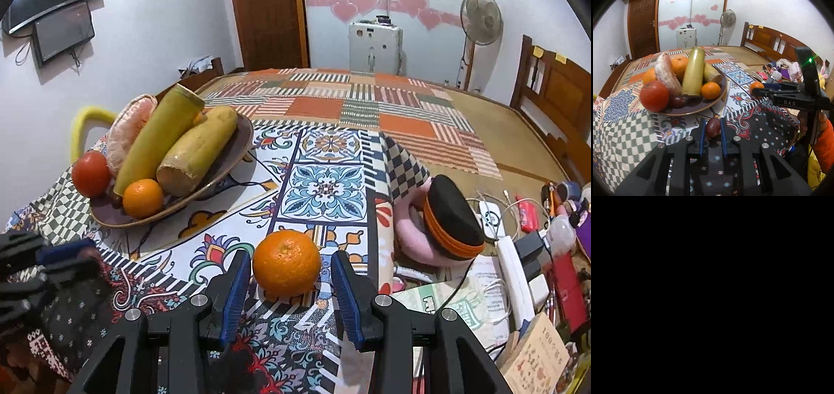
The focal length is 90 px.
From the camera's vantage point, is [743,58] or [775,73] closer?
[775,73]

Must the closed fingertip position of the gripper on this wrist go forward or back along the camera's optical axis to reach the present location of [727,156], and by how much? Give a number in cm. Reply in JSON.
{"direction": "back", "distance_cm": 6.5}

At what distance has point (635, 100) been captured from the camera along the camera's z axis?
0.17 m

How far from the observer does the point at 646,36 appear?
151.2 centimetres

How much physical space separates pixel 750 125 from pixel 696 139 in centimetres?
11.1

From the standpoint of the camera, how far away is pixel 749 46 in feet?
4.48

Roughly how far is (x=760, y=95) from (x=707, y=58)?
2.558ft

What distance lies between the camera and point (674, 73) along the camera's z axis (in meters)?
0.17

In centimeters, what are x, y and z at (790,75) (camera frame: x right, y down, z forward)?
(73.7, -20.5, 64.9)

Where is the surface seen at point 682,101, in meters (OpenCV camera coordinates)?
(-0.054, 0.008, 0.152)

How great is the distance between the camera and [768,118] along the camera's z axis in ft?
0.55

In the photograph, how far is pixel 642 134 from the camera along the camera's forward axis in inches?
4.54

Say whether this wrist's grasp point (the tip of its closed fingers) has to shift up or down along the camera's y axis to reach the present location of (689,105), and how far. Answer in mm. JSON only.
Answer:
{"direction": "up", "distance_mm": 20}

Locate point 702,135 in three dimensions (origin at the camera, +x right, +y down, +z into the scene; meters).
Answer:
(-0.011, 0.037, 0.084)

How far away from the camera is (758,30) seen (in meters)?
1.04

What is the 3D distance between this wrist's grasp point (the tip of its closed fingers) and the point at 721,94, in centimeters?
5.6

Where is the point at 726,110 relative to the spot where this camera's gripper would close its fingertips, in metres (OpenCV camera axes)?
(0.024, -0.009, 0.042)

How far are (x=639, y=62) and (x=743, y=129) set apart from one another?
123.7 centimetres

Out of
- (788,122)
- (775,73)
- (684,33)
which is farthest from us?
(684,33)

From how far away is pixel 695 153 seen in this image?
0.07 metres

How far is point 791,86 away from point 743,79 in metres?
0.14

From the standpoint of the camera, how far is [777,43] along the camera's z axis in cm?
90.0

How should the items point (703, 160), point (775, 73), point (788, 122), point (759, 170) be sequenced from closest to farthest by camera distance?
point (759, 170), point (703, 160), point (788, 122), point (775, 73)

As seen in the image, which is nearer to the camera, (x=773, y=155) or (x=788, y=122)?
(x=773, y=155)

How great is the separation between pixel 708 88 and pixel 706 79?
3.5 cm

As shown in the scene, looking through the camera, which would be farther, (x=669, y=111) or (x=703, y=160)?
(x=669, y=111)

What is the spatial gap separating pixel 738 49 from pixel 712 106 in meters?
1.39
